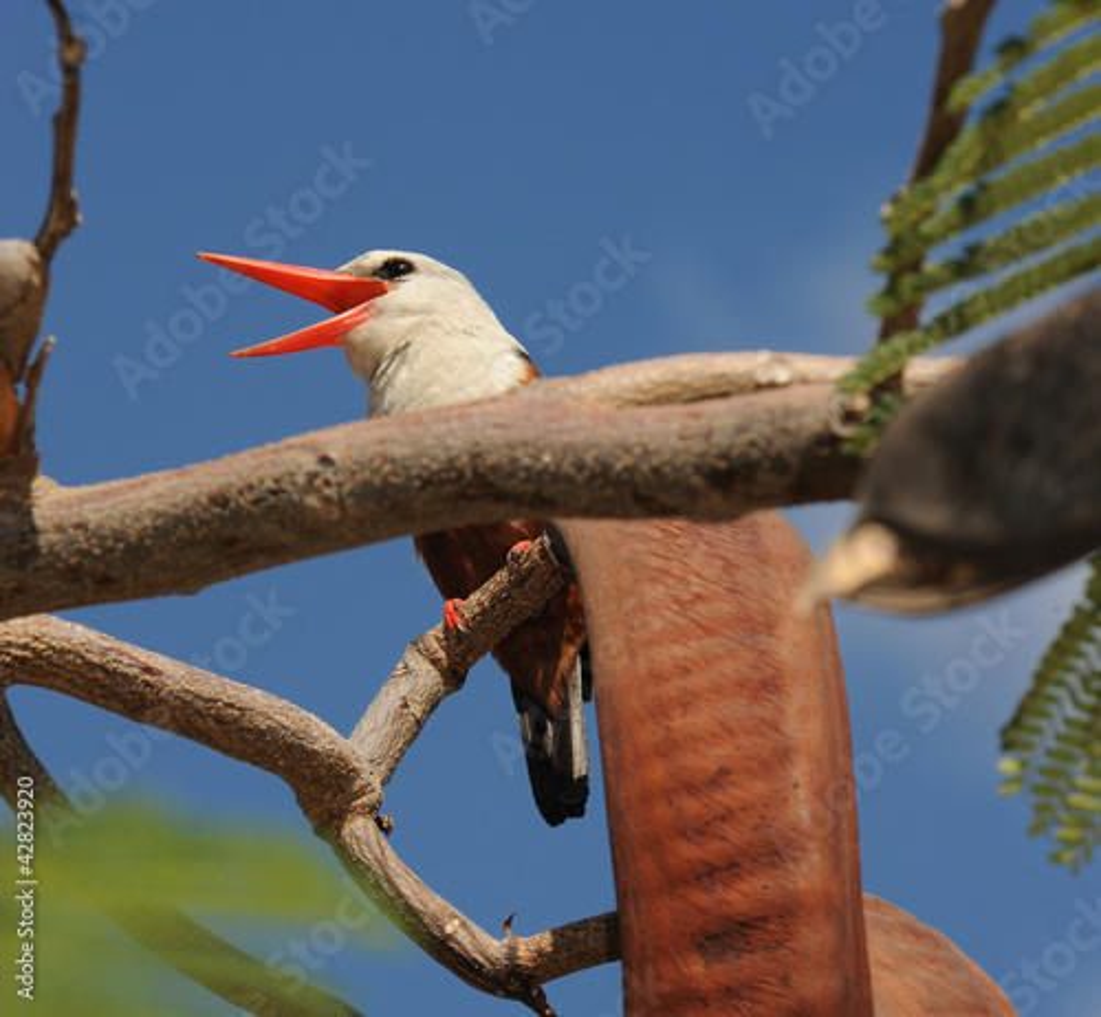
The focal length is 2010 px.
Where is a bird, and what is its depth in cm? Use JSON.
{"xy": [441, 370], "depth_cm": 59.0}
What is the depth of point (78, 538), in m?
0.332
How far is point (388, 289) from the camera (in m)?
0.617
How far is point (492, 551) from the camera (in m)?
0.557
